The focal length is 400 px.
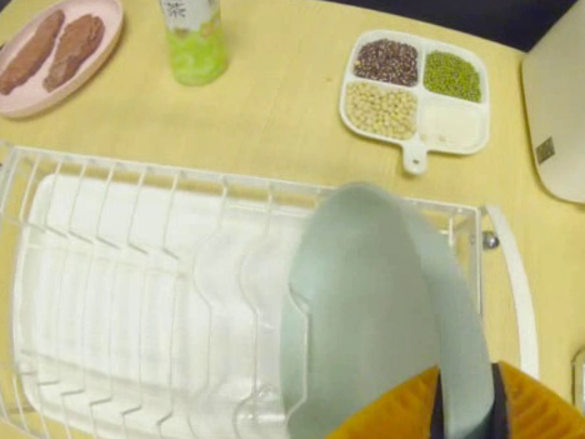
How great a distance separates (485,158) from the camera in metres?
0.421

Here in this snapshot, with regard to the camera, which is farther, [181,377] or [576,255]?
[576,255]

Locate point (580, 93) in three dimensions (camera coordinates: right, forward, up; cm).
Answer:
(27.2, 30.5, 15.1)

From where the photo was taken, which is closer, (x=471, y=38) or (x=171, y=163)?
(x=171, y=163)

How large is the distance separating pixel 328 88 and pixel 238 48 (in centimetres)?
14.3

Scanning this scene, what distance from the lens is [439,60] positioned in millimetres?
460

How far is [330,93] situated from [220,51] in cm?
14.4

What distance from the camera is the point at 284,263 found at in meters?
0.367

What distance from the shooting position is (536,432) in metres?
0.079

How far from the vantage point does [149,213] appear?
37.6 cm

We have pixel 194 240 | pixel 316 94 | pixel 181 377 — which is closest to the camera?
pixel 181 377

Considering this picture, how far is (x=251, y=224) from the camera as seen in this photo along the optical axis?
1.248 ft

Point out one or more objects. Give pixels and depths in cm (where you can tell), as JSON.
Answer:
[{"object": "white dish rack", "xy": [136, 304], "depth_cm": 35.2}, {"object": "wooden table", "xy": [286, 116], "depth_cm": 43.3}, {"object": "pale green plate", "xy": [361, 317]}]

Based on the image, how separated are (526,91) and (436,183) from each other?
8.03 inches

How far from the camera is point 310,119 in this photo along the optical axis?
17.00 inches

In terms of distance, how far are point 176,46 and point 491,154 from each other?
1.280 ft

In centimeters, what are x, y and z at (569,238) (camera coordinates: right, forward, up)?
(31.5, 38.5, -2.7)

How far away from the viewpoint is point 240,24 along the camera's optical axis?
492mm
